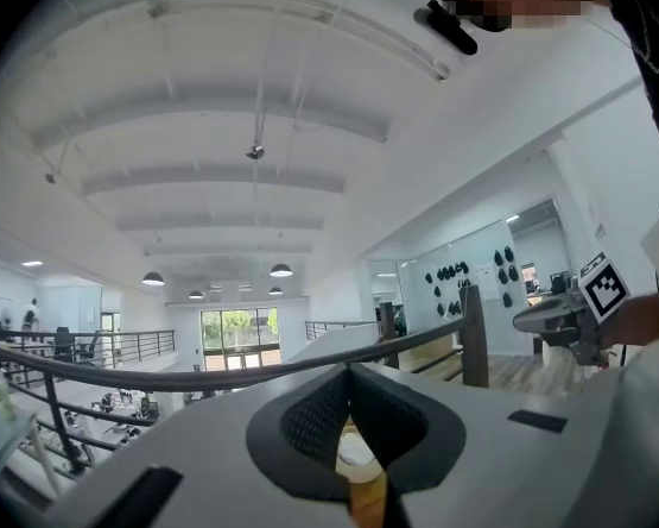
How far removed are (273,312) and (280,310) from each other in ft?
1.194

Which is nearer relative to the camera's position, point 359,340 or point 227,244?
point 359,340

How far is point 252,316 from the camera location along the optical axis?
6115 millimetres

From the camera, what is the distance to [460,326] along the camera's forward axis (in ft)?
3.686

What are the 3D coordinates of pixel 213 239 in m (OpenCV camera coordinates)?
(-3.178, -0.697, 4.503)

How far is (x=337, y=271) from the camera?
4.386m

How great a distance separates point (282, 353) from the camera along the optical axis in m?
5.885

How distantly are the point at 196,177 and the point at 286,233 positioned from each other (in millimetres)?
2681

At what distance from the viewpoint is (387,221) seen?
7.712ft

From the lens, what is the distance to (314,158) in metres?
2.846

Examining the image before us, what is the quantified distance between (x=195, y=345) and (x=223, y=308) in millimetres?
1964

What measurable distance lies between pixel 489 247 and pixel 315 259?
4463 mm

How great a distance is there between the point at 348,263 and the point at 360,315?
1115 millimetres

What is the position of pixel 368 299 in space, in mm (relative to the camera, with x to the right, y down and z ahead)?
(801, 718, 3561)

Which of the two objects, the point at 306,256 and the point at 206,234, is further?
the point at 306,256

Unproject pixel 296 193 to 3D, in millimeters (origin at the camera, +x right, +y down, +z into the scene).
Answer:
(-702, -1479, 3639)

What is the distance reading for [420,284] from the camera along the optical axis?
3.946 m

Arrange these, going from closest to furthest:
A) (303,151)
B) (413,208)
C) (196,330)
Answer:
(413,208) < (303,151) < (196,330)

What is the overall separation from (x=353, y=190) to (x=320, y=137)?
1.171 meters

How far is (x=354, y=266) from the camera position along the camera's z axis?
3.687 m

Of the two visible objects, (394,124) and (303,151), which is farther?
(303,151)

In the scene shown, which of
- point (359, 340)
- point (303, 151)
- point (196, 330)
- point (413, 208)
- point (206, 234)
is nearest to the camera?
point (413, 208)

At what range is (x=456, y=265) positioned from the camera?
310.7cm
